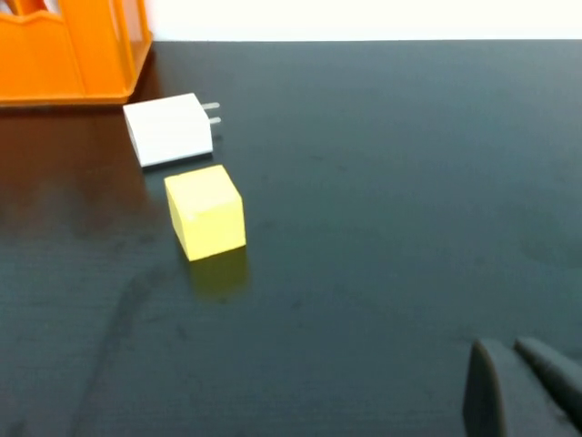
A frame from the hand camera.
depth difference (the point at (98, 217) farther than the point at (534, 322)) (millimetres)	58
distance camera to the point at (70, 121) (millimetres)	440
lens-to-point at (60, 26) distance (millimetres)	416
